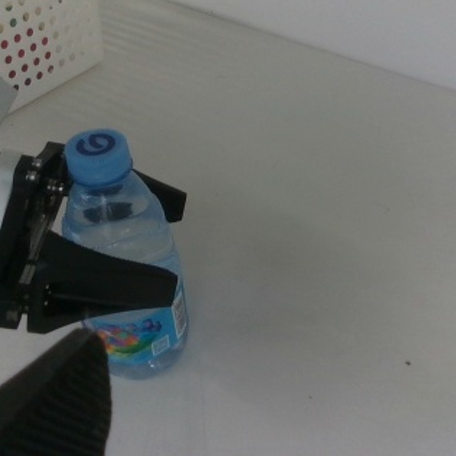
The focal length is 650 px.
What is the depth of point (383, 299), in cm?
47.2
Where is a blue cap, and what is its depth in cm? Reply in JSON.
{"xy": [100, 162], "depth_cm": 31.3}
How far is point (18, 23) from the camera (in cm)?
61.8
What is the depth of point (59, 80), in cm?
69.5
